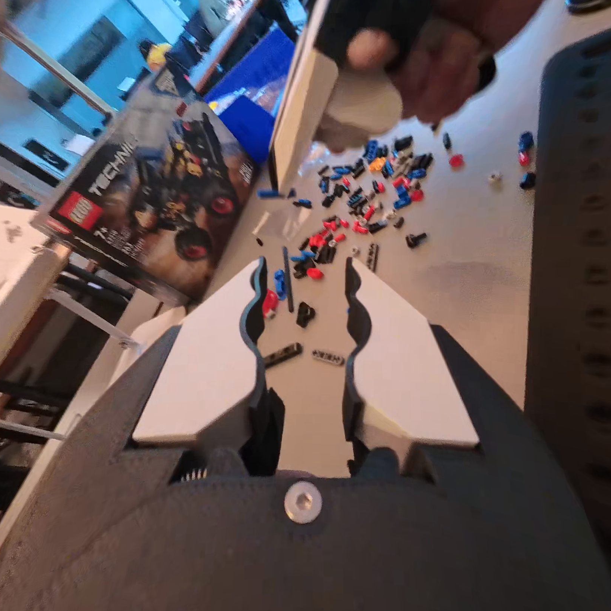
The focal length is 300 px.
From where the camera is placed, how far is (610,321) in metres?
0.128

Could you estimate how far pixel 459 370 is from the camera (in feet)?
0.257

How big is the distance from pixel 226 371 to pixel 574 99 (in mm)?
262

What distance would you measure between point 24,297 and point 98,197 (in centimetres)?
13.0

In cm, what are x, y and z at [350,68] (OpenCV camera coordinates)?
(2.2, -11.9, 14.6)

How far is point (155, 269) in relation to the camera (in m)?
0.370

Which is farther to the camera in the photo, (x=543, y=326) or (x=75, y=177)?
(x=75, y=177)

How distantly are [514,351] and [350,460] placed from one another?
4.49 inches

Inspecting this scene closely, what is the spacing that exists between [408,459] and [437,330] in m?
0.040

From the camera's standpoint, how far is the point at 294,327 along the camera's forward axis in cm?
28.0

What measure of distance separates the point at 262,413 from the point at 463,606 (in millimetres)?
49

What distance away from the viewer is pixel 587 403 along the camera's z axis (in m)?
0.122

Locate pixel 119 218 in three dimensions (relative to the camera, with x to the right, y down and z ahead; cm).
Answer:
(-21.1, -9.9, 33.8)

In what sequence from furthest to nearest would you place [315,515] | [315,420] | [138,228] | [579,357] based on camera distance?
[138,228]
[315,420]
[579,357]
[315,515]

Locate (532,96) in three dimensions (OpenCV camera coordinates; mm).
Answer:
(178, -164, 230)

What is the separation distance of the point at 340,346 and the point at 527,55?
0.981ft

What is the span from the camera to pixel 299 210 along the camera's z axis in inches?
14.58

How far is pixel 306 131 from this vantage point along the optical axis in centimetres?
14.8

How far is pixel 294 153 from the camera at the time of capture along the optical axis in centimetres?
15.2

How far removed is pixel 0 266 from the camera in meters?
0.325

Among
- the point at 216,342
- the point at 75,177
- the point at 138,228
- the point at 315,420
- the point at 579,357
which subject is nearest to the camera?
the point at 216,342

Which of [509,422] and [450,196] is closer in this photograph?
[509,422]
